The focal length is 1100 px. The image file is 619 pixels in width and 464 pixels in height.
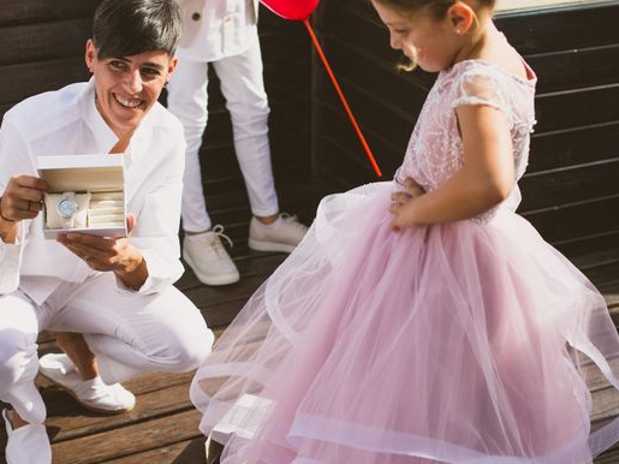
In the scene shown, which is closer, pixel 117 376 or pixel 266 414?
pixel 266 414

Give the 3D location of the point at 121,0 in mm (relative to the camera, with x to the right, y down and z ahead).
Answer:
(-412, -508, 2413)

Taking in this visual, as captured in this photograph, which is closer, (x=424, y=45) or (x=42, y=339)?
(x=424, y=45)

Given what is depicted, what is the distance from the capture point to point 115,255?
2.37 meters

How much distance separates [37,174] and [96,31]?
350 millimetres

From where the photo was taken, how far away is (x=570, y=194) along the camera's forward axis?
3674 millimetres

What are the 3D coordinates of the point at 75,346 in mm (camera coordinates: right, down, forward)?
(-610, 299, 2858)

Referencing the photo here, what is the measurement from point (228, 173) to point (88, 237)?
1.76 m

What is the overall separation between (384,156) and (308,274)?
4.40ft

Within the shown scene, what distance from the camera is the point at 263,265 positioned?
3688mm

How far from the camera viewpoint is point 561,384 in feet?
7.24

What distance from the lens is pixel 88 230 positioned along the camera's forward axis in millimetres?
2200

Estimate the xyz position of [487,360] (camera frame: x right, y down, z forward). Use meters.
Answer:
(0.34, 0.25, 2.12)

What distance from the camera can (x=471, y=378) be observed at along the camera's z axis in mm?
2135

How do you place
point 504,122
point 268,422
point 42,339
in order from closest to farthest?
point 504,122 < point 268,422 < point 42,339

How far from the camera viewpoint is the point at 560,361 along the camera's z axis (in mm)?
2222

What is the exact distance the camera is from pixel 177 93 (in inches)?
138

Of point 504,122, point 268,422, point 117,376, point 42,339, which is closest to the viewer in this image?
point 504,122

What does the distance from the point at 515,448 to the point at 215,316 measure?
1.45 meters

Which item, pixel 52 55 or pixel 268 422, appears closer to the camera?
pixel 268 422

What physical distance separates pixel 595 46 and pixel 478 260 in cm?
158

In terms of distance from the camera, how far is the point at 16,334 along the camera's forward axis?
2514mm

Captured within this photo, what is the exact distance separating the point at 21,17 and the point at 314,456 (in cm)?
205
